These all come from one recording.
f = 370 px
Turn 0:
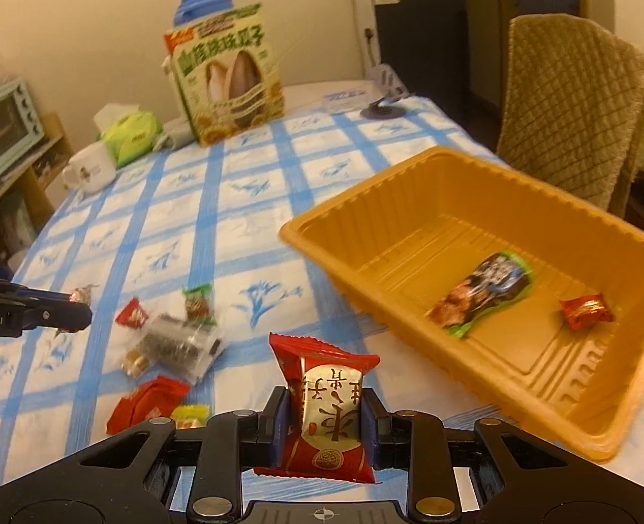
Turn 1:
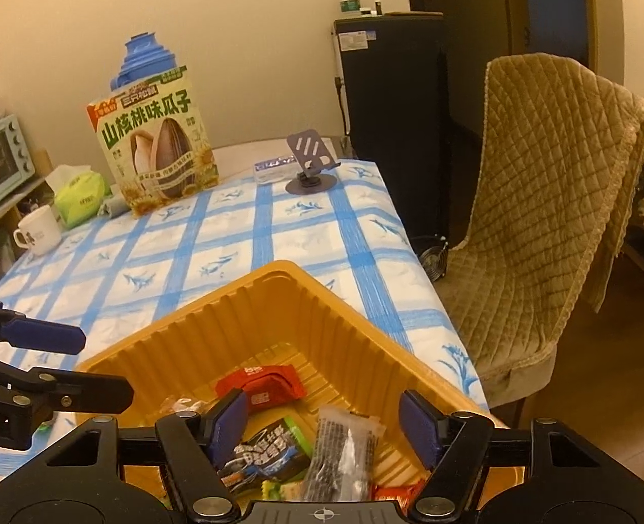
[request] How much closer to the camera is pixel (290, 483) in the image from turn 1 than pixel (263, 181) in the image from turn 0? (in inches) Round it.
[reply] 12
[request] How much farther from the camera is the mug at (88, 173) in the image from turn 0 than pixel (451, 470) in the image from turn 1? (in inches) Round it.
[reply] 22
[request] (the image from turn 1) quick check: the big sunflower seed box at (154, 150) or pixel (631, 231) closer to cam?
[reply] big sunflower seed box at (154, 150)
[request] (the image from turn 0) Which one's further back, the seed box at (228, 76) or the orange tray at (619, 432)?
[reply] seed box
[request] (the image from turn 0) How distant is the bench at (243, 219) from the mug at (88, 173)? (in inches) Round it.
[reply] 16
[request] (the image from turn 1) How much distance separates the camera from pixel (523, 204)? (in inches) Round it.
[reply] 29
